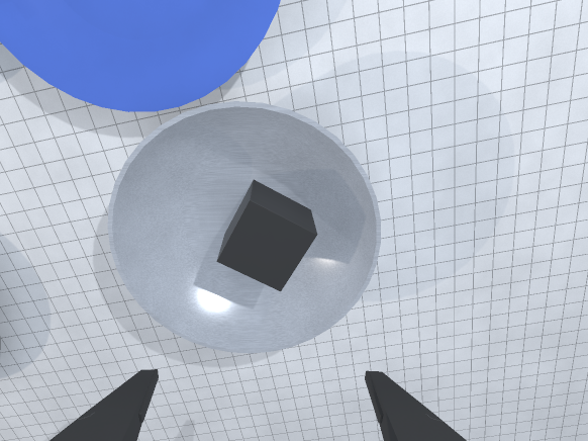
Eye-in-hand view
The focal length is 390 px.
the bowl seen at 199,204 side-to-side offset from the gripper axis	5.0 cm to the left
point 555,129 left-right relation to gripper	right
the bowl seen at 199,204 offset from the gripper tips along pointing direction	17.0 cm
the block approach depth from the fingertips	11.8 cm
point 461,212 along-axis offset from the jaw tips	17.1 cm
